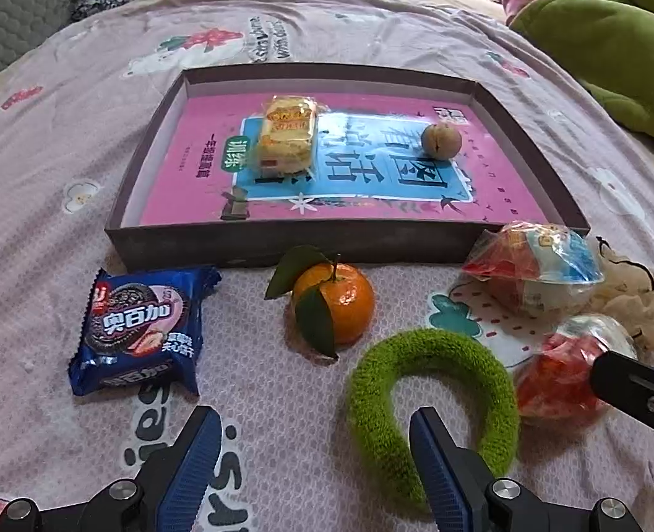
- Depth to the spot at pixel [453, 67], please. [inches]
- around 17.4 in
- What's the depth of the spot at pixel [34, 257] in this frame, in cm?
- around 19.2 cm
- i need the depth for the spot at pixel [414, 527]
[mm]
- around 116 mm
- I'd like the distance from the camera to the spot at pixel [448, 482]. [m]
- around 0.077 m
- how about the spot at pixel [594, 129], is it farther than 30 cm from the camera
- yes
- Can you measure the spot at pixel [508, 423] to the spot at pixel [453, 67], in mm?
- around 463 mm
